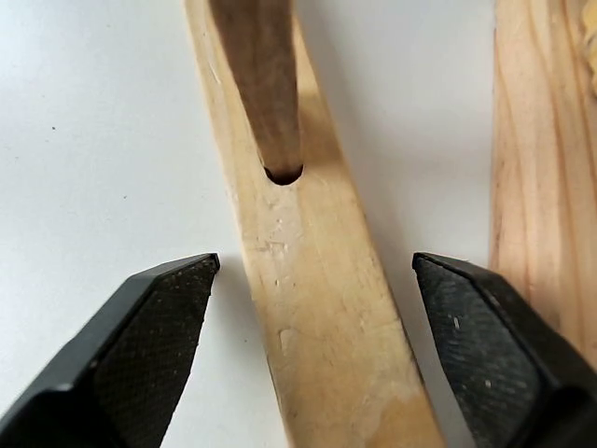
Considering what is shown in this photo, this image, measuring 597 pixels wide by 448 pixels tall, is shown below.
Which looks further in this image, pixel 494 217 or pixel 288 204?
pixel 494 217

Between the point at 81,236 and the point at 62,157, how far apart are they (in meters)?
0.03

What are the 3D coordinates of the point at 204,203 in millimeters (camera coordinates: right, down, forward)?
(-39, -15, 107)

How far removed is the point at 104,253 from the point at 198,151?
51 mm

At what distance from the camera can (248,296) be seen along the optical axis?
9.9 centimetres

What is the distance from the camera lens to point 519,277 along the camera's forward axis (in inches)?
3.82

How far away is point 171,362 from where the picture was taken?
74 millimetres

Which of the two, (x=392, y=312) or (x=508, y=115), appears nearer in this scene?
(x=392, y=312)

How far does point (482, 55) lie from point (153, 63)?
0.468 feet

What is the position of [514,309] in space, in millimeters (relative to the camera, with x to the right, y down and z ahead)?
(43, 14, 59)

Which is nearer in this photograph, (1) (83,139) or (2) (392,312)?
(2) (392,312)

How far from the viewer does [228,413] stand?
0.09 metres

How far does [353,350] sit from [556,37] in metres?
0.14

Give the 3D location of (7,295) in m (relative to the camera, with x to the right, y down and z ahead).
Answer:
(-0.106, 0.019, 0.099)

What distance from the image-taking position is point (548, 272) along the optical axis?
0.09 m

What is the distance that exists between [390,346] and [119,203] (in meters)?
0.11

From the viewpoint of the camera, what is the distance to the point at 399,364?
0.08 metres

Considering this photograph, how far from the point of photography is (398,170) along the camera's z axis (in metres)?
0.11

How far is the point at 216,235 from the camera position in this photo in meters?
0.10

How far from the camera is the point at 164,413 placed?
0.07 m

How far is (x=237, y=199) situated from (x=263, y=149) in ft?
0.06
